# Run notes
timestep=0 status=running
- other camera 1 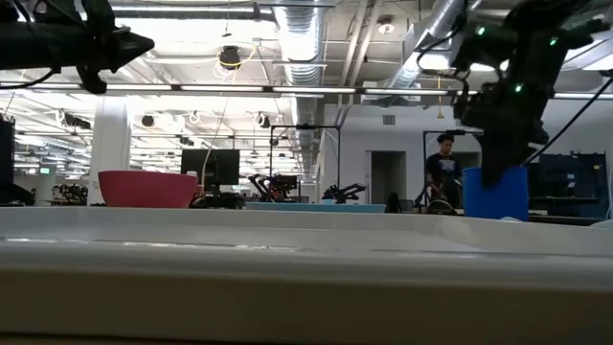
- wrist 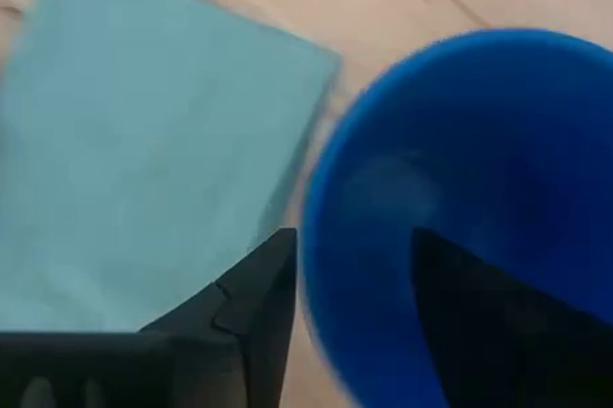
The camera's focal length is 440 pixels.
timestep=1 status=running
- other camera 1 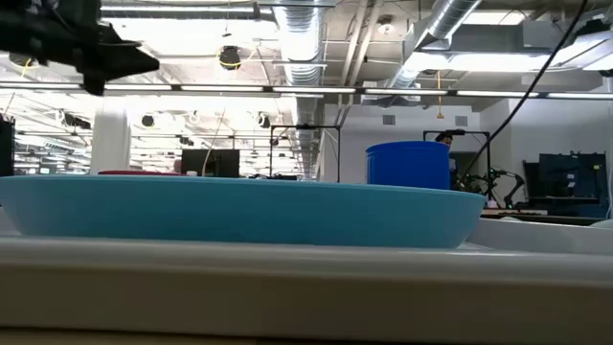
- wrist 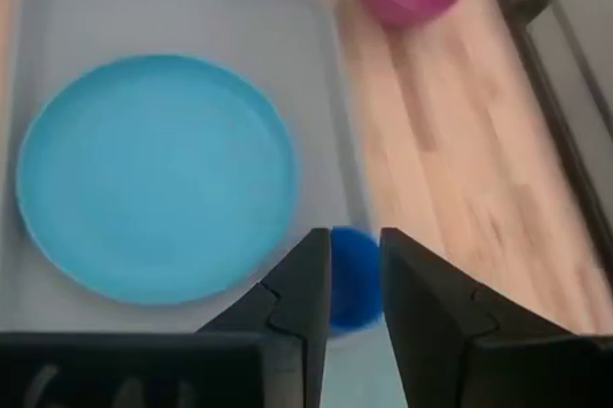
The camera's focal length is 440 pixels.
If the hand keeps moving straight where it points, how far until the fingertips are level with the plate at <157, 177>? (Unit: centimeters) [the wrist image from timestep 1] 30
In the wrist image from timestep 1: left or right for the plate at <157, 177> left
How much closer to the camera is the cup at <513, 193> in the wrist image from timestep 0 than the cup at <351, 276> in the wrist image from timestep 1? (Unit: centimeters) 24
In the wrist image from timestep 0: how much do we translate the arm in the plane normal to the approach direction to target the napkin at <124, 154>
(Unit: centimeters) 8 to the left and 0 up
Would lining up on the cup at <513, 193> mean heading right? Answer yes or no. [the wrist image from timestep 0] Yes
